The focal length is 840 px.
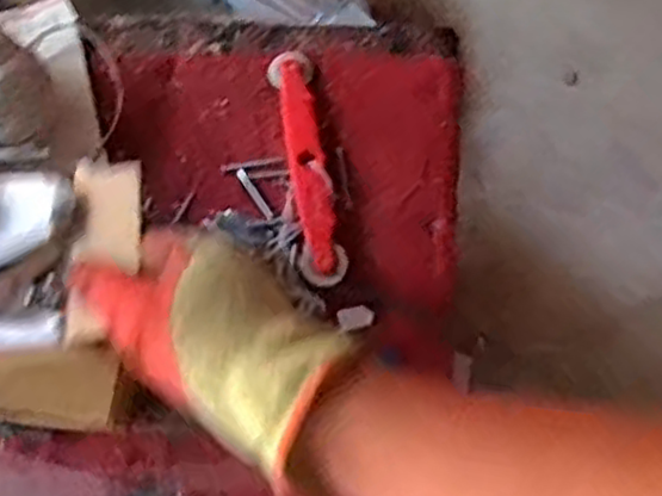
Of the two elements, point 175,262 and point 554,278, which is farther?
point 554,278

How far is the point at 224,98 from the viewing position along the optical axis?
0.678m

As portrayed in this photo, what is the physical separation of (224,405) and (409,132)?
12.25 inches

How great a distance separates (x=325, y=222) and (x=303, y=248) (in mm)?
26

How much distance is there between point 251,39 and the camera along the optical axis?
27.35 inches

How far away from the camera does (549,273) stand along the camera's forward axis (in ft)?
4.779

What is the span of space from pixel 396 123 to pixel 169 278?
273mm

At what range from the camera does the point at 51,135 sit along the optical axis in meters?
0.664

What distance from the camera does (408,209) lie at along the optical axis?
642mm

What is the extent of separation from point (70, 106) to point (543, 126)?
949 mm

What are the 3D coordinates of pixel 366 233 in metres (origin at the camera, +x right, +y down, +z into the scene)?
(0.027, -0.011, 0.642)

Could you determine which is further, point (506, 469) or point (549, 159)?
point (549, 159)

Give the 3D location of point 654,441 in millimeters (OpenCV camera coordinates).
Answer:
(139, 84, 367)

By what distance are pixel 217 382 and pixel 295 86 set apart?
31.2 centimetres

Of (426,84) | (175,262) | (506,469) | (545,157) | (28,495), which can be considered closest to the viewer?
(506,469)

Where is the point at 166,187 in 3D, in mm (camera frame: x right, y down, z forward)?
(-130, -48, 663)

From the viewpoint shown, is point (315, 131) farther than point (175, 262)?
Yes

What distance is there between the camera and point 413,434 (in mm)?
408

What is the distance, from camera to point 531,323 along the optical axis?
1478mm

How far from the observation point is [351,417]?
41.6 cm

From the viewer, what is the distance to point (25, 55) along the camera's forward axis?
64.1cm

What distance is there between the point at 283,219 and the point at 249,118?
0.324 feet

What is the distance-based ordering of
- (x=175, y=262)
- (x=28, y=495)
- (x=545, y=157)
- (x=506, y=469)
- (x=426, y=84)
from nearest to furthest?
1. (x=506, y=469)
2. (x=175, y=262)
3. (x=28, y=495)
4. (x=426, y=84)
5. (x=545, y=157)
